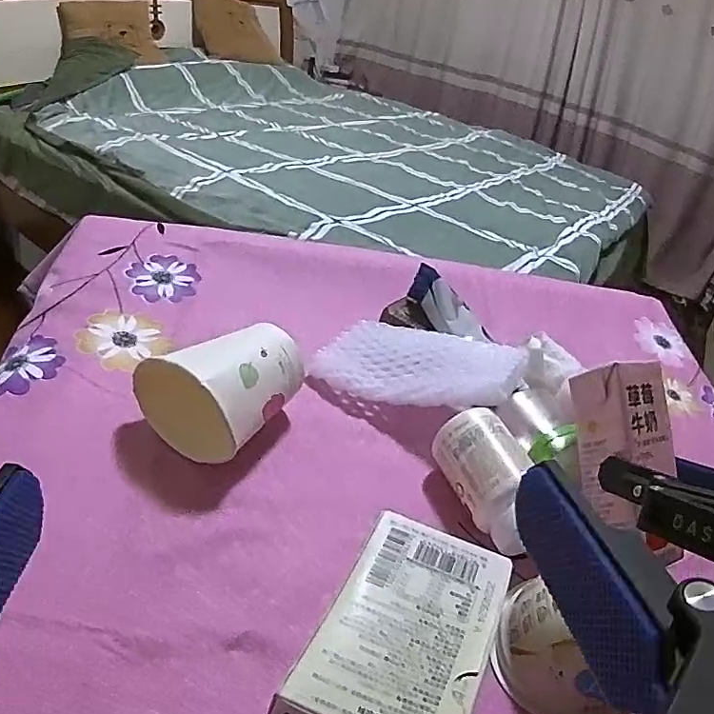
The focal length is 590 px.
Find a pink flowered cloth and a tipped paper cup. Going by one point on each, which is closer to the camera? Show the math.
Pink flowered cloth: at (126, 542), depth ≈ 28.4 cm
Tipped paper cup: at (221, 389), depth ≈ 31.9 cm
Compare the depths: 28.4 < 31.9
Closer to the camera: pink flowered cloth
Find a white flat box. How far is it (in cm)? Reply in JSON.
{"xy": [397, 646], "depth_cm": 21.5}
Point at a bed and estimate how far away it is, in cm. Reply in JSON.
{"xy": [326, 151], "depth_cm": 173.9}
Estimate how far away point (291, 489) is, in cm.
33.4
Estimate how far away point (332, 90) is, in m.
2.812
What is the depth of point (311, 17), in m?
3.291
